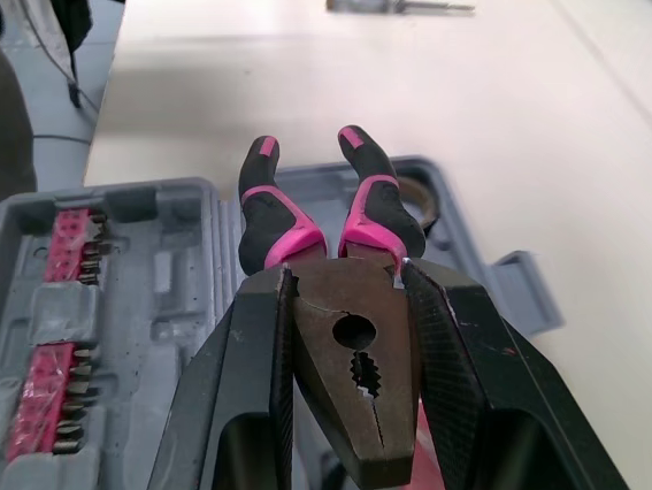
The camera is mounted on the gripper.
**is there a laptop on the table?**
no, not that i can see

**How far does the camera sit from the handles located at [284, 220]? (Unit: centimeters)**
11.5 cm, roughly.

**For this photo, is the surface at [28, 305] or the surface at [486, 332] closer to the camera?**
The surface at [486, 332] is in front.

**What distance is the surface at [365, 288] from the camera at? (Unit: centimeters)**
Depth: 9.1 cm.

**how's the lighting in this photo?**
bright enough to see clearly

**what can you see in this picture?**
there's a pair of pliers between gripper jaws, a grey plastic tool case, pink bit holders with bits, and part of a screwdriver on a pale table.

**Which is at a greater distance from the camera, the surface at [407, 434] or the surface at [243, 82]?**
The farther one is the surface at [243, 82].

